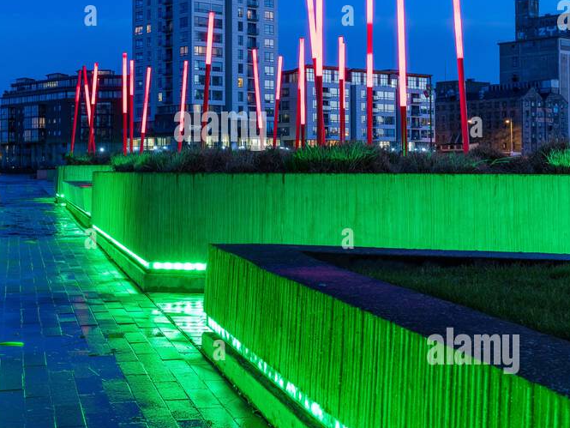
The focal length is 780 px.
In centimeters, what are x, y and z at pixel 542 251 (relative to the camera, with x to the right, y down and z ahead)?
(338, 49, 1075)

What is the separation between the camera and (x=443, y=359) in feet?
11.0

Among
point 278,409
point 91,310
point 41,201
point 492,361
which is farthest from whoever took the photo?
point 41,201

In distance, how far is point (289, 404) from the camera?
5166 millimetres

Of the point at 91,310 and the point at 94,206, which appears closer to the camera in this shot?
the point at 91,310

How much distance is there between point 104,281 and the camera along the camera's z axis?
11.6m

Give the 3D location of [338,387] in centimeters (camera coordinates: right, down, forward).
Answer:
(29, 95, 442)

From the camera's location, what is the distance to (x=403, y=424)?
368 centimetres

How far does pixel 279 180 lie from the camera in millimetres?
10921

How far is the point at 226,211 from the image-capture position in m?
11.0

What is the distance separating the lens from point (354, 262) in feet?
24.4

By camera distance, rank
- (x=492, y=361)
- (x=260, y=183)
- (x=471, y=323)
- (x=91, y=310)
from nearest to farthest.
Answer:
(x=492, y=361), (x=471, y=323), (x=91, y=310), (x=260, y=183)

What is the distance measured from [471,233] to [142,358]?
5559mm

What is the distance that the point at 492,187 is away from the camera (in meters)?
10.9

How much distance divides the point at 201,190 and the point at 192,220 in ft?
1.43

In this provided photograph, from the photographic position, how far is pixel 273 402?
541cm

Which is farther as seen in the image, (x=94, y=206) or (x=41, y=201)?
(x=41, y=201)

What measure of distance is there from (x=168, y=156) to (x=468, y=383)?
10.6 metres

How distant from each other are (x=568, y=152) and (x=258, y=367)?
8133 millimetres

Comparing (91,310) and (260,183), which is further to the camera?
(260,183)

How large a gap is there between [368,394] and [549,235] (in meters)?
7.65

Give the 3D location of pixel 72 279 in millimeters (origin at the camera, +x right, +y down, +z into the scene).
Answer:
(-3228, 991, 11765)

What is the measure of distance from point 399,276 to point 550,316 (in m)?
1.85
